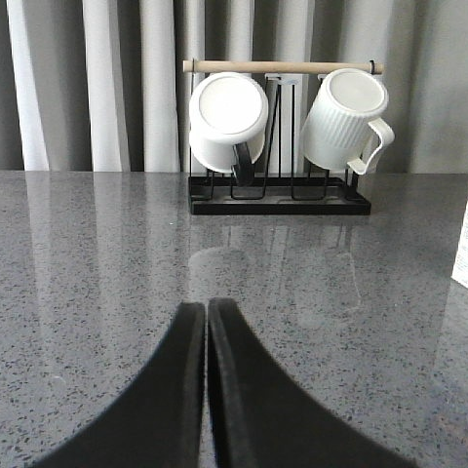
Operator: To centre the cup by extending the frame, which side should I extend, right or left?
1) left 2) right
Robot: 2)
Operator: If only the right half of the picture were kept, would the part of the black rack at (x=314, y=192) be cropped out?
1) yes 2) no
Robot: 2)
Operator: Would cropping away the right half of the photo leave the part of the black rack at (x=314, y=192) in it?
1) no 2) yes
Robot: 1)
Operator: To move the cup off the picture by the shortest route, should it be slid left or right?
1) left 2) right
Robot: 2)
